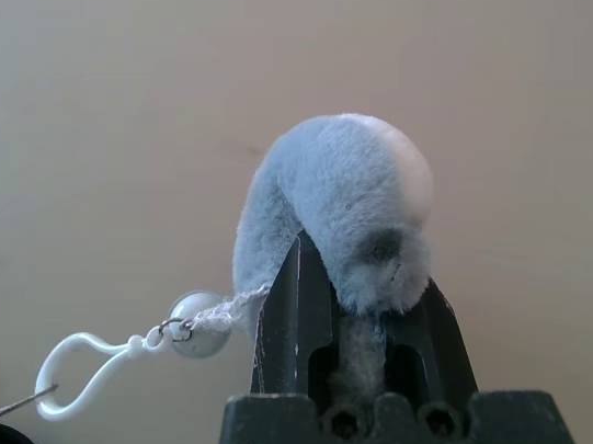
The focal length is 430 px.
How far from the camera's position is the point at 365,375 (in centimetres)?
8.8

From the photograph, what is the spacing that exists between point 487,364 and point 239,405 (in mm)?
133

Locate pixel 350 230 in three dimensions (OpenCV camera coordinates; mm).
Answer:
(12, 2, 95)

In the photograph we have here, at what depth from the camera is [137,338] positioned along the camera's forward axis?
168 millimetres

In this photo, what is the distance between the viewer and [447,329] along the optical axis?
8.9 cm

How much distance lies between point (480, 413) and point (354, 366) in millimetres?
33

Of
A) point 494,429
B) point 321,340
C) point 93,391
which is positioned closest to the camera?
point 494,429

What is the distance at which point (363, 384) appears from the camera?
8.7 cm

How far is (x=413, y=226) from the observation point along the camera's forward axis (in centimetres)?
9.4

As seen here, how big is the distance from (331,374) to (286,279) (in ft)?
0.082

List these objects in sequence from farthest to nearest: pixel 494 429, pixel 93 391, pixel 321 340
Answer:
pixel 93 391, pixel 321 340, pixel 494 429

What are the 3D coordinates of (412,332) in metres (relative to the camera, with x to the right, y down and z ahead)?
(0.024, 0.023, 0.088)

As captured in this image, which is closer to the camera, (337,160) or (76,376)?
(337,160)

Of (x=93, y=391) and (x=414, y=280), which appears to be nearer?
(x=414, y=280)

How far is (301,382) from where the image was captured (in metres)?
0.075

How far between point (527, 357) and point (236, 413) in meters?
0.144

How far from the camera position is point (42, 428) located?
15.3 centimetres

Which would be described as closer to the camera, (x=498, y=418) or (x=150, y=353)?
(x=498, y=418)

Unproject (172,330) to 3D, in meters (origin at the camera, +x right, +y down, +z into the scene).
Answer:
(-0.047, 0.041, 0.167)

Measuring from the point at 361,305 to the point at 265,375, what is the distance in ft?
0.083

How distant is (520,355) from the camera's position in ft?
0.538

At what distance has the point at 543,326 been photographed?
0.557 ft
